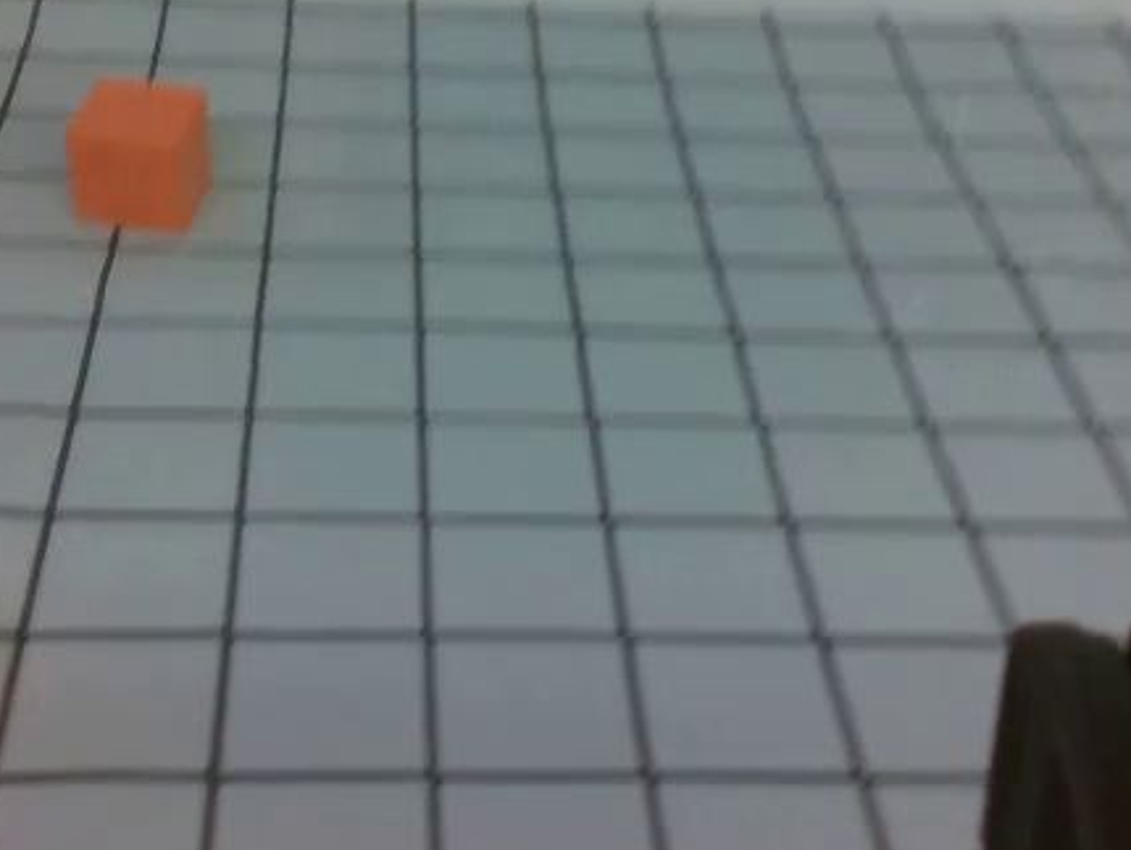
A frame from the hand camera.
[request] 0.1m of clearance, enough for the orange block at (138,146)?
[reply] Yep
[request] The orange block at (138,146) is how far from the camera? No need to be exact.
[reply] About 48cm
